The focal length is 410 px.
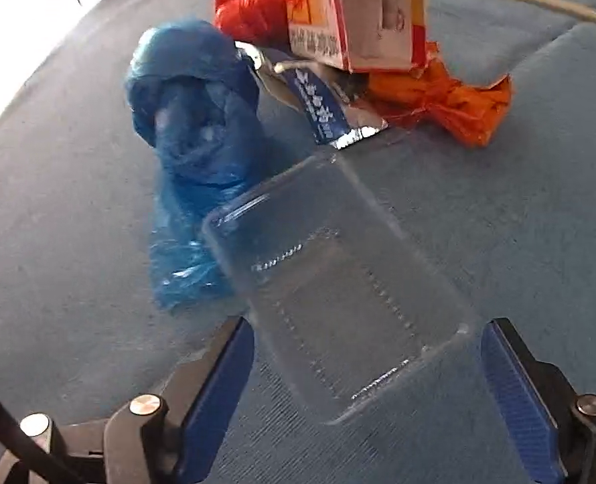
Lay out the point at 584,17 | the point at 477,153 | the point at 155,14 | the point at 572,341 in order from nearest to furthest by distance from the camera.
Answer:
the point at 572,341
the point at 477,153
the point at 584,17
the point at 155,14

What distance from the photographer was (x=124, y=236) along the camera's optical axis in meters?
0.20

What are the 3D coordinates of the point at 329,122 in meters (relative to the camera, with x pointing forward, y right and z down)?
(0.189, 0.014, -0.056)

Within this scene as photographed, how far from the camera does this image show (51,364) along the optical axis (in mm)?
178

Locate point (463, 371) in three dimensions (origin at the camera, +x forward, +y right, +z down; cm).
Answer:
(14.0, 6.0, 5.0)

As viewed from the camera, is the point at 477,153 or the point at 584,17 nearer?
the point at 477,153

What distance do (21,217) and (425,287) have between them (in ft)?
0.84

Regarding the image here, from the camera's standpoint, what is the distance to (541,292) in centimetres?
14.6

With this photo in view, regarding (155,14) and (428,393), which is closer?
(428,393)

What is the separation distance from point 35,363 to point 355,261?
0.18 m

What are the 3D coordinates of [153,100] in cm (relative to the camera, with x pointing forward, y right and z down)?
(17.6, -6.9, -6.4)

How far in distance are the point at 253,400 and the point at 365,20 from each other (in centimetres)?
17.2

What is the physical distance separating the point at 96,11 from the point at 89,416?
419 millimetres

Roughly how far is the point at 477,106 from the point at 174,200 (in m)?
0.14

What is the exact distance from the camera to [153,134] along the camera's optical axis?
18.4 cm

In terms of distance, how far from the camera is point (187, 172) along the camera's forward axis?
171mm

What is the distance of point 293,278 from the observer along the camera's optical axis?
173mm

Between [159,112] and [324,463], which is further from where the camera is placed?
[159,112]

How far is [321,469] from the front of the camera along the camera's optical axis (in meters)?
0.13

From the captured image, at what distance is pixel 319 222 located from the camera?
7.23 inches

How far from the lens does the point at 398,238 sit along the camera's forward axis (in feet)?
0.56

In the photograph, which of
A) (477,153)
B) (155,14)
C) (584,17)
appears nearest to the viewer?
(477,153)

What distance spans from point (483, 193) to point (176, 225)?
141 millimetres
